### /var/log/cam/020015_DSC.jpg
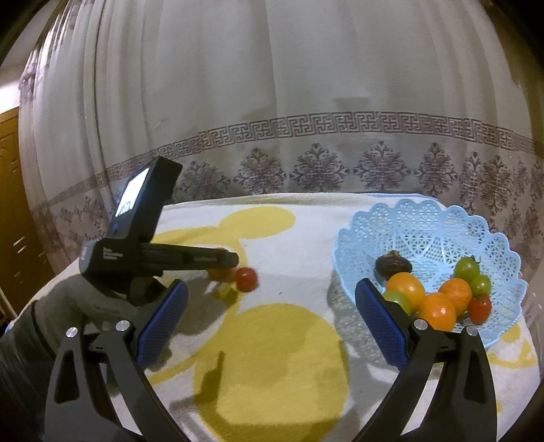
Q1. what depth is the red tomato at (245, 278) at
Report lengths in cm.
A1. 23 centimeters.

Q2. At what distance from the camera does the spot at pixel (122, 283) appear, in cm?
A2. 12 centimeters.

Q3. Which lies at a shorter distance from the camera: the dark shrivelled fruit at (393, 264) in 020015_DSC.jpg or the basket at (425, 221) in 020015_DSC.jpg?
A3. The dark shrivelled fruit.

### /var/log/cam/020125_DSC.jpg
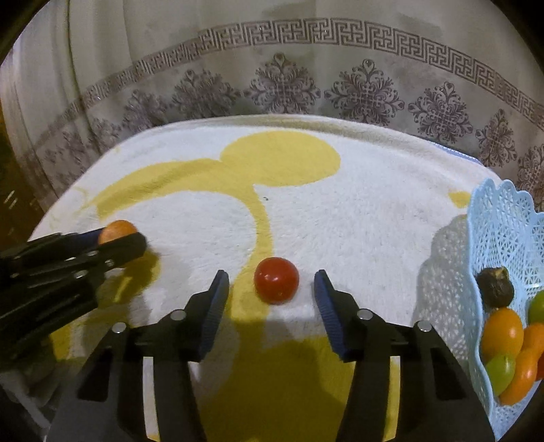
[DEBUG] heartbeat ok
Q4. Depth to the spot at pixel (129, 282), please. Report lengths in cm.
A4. 14 centimeters.

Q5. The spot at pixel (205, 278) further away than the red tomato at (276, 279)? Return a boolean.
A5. True

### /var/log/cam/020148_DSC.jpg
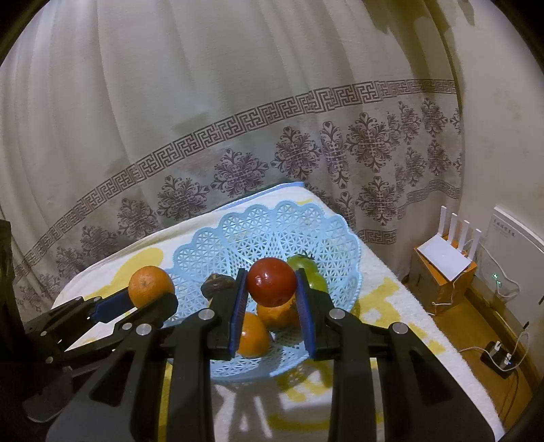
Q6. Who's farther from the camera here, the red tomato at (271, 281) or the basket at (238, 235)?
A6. The basket.

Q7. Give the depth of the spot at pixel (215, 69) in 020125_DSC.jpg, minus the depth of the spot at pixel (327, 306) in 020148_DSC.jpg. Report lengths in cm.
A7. 21 centimeters.

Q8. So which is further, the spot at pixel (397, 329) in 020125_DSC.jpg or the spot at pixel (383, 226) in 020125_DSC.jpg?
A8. The spot at pixel (383, 226) in 020125_DSC.jpg.

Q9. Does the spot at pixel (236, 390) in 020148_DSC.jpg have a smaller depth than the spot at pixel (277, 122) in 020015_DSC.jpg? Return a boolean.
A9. True

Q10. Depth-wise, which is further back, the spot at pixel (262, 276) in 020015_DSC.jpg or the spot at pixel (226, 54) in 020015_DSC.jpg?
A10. The spot at pixel (226, 54) in 020015_DSC.jpg.

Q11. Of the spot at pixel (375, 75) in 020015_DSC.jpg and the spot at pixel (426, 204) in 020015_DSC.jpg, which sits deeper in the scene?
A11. The spot at pixel (375, 75) in 020015_DSC.jpg.

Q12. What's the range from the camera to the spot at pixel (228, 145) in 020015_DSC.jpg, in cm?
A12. 49 centimeters.

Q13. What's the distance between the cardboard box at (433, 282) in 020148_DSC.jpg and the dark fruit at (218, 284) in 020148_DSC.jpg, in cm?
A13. 78 centimeters.

